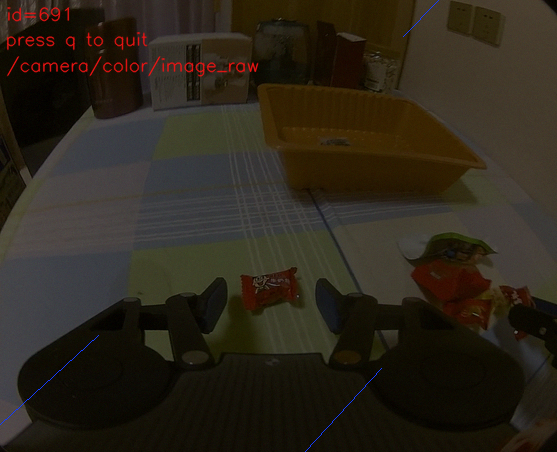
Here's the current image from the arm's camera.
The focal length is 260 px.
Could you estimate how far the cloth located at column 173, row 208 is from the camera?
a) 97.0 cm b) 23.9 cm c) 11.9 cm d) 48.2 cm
b
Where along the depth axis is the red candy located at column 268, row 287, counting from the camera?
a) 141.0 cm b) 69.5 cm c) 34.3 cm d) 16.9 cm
d
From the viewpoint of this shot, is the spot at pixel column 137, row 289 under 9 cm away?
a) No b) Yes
a
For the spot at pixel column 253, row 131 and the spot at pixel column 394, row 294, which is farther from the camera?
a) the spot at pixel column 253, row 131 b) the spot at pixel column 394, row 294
a
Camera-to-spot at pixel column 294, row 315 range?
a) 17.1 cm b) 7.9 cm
a
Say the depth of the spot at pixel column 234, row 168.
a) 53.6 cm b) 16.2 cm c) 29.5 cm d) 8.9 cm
c
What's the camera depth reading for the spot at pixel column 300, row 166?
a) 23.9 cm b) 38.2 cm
a
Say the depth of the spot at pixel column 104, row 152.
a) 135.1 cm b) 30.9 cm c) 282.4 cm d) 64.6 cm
b
